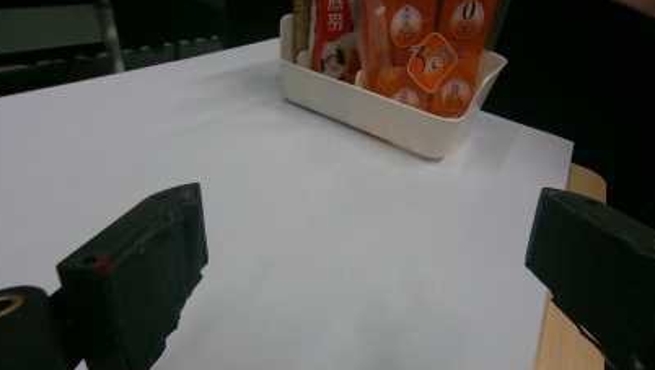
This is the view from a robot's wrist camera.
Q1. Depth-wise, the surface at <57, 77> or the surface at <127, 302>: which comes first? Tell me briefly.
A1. Looks like the surface at <127, 302>.

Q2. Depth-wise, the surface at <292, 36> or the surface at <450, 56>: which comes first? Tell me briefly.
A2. Looks like the surface at <450, 56>.

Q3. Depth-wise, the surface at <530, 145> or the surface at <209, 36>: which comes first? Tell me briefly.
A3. Looks like the surface at <530, 145>.

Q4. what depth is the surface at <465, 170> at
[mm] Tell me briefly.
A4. 365 mm or so.

